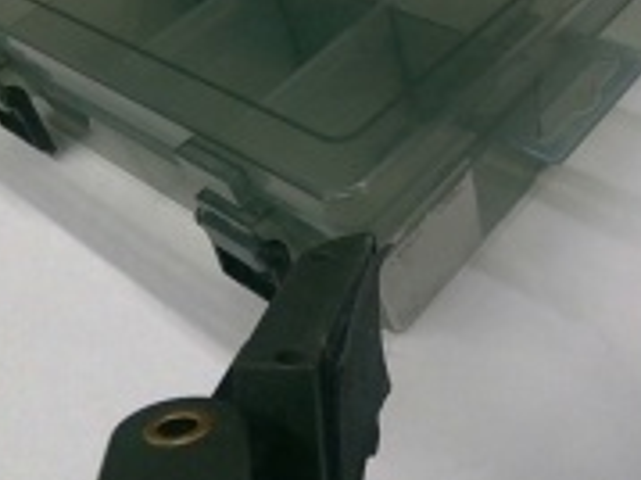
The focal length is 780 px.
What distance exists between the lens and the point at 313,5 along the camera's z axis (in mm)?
232

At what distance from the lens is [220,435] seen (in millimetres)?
72

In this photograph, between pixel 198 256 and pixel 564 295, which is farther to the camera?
pixel 198 256

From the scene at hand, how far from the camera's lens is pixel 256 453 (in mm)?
73

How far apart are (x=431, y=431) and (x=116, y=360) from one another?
86 mm

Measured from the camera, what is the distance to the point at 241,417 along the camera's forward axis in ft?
0.244

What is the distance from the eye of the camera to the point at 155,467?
0.069 metres

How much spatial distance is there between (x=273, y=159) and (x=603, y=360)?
85 millimetres

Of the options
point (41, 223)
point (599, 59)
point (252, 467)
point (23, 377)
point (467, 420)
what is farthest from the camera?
point (41, 223)

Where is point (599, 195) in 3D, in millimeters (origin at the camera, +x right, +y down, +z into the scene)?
(75, -12, 200)

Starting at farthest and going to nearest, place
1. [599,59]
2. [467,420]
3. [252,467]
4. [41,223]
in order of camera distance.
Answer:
1. [41,223]
2. [599,59]
3. [467,420]
4. [252,467]

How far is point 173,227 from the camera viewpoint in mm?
237

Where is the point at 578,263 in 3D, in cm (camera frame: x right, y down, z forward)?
(6.5, 0.6, 18.8)

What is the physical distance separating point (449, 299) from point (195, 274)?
7.2 cm

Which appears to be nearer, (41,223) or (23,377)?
(23,377)

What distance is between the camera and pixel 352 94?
18.2 centimetres

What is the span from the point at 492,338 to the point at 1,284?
14.3cm

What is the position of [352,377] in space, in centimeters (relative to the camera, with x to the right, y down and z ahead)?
(0.4, 1.5, 8.4)

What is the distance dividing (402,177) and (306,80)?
0.146 feet

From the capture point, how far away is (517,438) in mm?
163

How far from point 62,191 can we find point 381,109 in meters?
0.130

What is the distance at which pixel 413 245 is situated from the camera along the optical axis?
0.573 feet

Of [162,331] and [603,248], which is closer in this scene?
[603,248]
